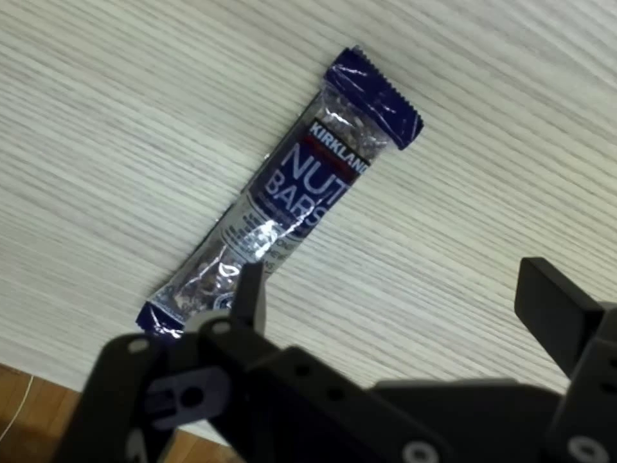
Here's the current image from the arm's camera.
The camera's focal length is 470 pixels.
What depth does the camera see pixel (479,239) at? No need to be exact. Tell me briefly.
The camera is separated from pixel (479,239) by 232 millimeters.
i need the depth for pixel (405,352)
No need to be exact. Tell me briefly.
Pixel (405,352) is at a depth of 257 millimeters.
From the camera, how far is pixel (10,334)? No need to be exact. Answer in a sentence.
The estimated depth of pixel (10,334) from the camera is 245 millimeters.
